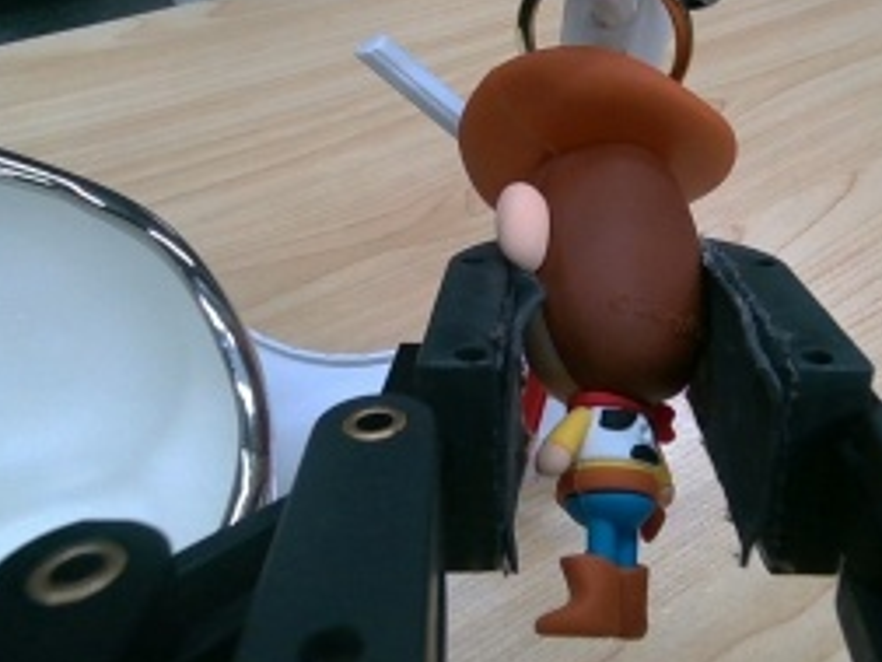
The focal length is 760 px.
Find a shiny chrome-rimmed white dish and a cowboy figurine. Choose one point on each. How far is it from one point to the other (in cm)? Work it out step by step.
Shiny chrome-rimmed white dish: at (26, 376), depth: about 17.3 cm
Cowboy figurine: at (593, 148), depth: about 11.3 cm
Gap across the image: about 13.3 cm
Depth gap = 17.3 - 11.3 = 6.0 cm
Total distance = sqrt(gap across the image^2 + depth gap^2) = sqrt(13.3^2 + 6.0^2) = 14.6 cm
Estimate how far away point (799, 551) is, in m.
0.079
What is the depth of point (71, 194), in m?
0.150
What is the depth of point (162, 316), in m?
0.166
